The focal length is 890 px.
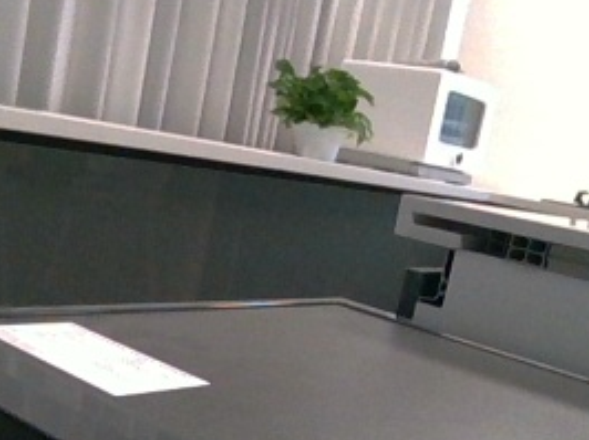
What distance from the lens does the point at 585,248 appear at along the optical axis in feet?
2.740

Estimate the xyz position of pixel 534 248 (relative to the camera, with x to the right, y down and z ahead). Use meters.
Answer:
(0.232, 0.030, 0.876)

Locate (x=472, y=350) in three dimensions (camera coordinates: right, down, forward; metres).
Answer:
(0.168, 0.125, 0.842)

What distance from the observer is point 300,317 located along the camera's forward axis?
814 mm

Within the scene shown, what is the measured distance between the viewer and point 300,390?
1.807 ft

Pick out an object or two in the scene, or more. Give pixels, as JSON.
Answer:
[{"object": "white appliance", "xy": [421, 118]}]

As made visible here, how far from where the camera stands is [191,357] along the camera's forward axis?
0.565 m

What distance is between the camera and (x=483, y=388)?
702 millimetres

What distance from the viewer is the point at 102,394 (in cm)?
43.5

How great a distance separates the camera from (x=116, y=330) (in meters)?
0.586

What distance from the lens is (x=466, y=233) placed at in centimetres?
90.8
